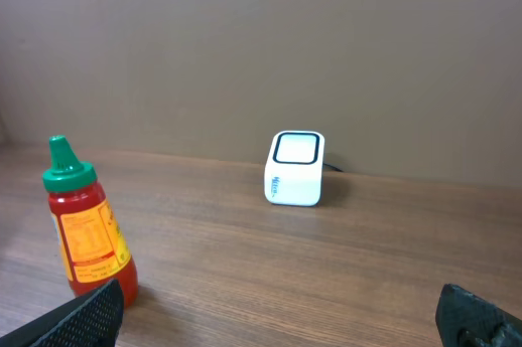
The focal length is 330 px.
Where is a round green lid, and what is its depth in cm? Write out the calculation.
Pixel: (69, 176)
Edge pixels: (70, 146), (70, 190)
Size in pixels = 190 − 146 = 44 px
Actual size ≈ 4.0 cm
Depth = focal length × actual size ÷ size in pixels = 330 × 4.0 ÷ 44 = 30.0 cm
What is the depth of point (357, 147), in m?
0.616
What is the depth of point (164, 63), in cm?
66.3
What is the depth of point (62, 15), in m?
0.687
